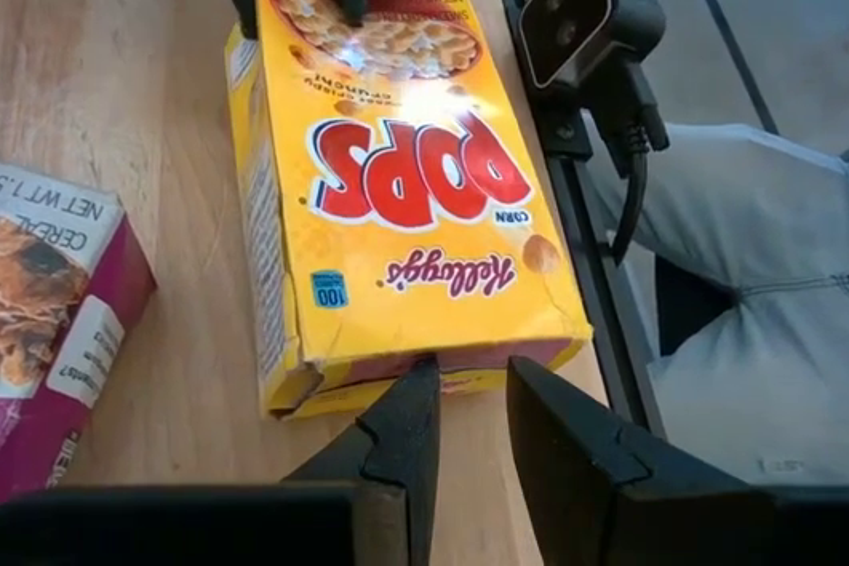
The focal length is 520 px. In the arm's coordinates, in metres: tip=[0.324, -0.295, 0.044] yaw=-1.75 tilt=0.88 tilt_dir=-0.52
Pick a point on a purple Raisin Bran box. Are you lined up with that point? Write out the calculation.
Purple Raisin Bran box: pixel (0, 310)
Going straight down, the gripper lands at: (464, 376)
Gap right in the image ≈ -0.086 m
Gap up in the image ≈ 0.003 m
Image right, in the arm's axes = (cos(yaw), sin(yaw)) = (cos(-1.75), sin(-1.75)) = (-0.178, -0.984)
Image up, in the arm's axes = (-sin(yaw), cos(yaw)) = (0.984, -0.178)
Move = gap right × image right + gap up × image up = -0.086 × (-0.178, -0.984) + 0.003 × (0.984, -0.178) = (0.018, 0.084) m
Target = tip + move = (0.324, -0.295) + (0.018, 0.084) = (0.342, -0.211) m
Distance to move = √(0.018² + 0.084²) = 0.086 m
Lined up (within 0.02 m)? 0.086 ≥ 0.02, so no
